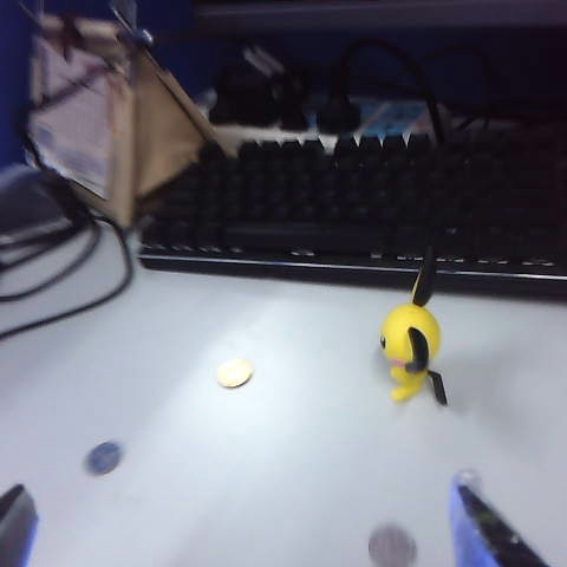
With respect to the fingers, the yellow doll is located on the right.
Looking through the camera, the yellow doll is about 0.24 meters away.
The brassy coin lies roughly 0.22 meters from the fingertips.
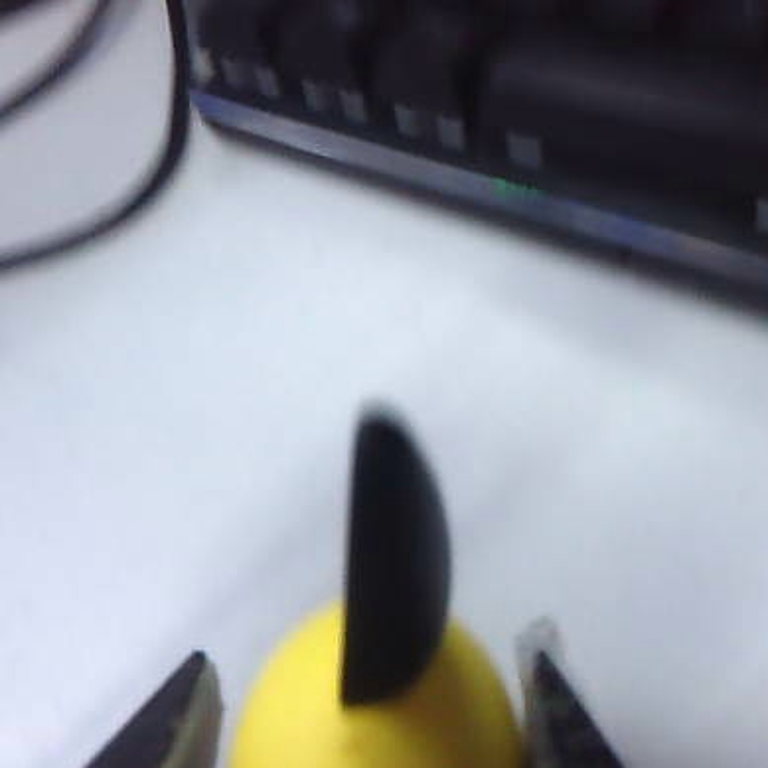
Looking through the camera, the yellow doll at pixel (385, 711) is about 0.08 meters away.
